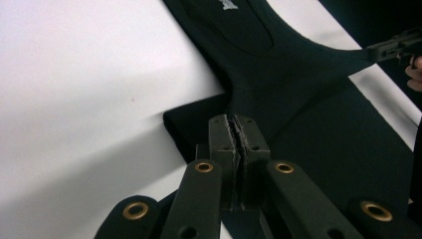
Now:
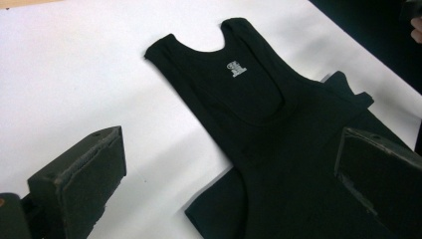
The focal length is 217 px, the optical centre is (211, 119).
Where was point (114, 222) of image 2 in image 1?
[84, 132]
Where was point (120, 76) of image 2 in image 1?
out of view
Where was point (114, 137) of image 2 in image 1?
on the gripper
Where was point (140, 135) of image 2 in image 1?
[134, 52]
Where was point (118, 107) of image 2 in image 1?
[112, 17]
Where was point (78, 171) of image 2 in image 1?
on the gripper
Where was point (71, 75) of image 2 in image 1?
out of view
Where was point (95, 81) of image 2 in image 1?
out of view
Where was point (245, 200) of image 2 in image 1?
hidden
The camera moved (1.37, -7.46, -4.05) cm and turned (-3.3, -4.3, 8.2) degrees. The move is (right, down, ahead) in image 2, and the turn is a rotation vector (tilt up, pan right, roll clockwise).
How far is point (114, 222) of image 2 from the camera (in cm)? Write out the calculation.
In image 1: (84, 132)
Lens distortion: small
Corrected for the turn = (84, 132) rotated by (3.3, 4.3, -8.2) degrees = (107, 135)
Shift in y = 135 - 222 = -87 px
Pixels from centre = 135 - 119 = 16 px
Depth = (focal length · move down - pixels from centre · move ahead) / shift = (217 · (-7.46) - 16 · (-4.05)) / (-87) = (-1618.82 - (-64.8)) / (-87) = -1554.02 / (-87) = 17.9 cm
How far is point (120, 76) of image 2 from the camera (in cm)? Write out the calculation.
In image 1: out of view, so can't triangulate
Depth by eye ≈ 25.0 cm
